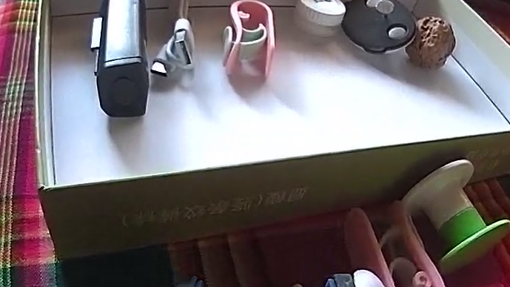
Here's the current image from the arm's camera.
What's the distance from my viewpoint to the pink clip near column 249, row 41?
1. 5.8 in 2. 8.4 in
2
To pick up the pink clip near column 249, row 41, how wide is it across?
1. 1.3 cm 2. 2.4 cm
2
